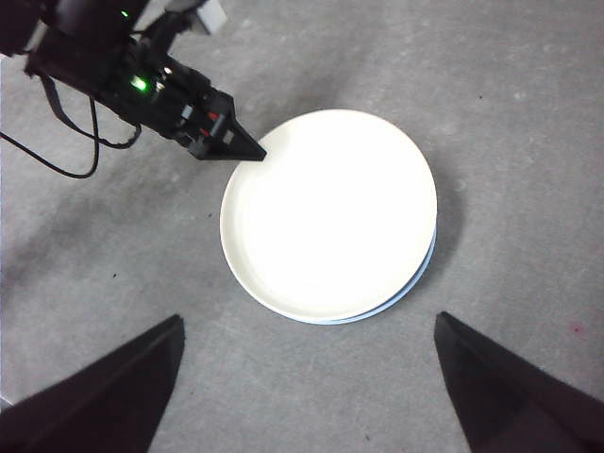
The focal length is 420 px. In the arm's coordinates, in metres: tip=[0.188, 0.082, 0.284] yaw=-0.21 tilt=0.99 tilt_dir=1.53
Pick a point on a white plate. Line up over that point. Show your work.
White plate: pixel (327, 222)
Going straight down, the gripper lands at: (392, 447)
Offset right in the image ≈ -0.039 m
Offset up in the image ≈ 0.191 m
Image right, in the arm's axes = (cos(yaw), sin(yaw)) = (cos(-0.21), sin(-0.21)) = (0.978, -0.208)
Image up, in the arm's axes = (-sin(yaw), cos(yaw)) = (0.208, 0.978)
Move = offset right × image right + offset up × image up = -0.039 × (0.978, -0.208) + 0.191 × (0.208, 0.978) = (0.002, 0.195) m
New position = tip + move = (0.188, 0.082) + (0.002, 0.195) = (0.190, 0.277) m
Length of the move = √(0.002² + 0.195²) = 0.195 m
Already lined up (within 0.02 m)? 0.195 ≥ 0.02, so no
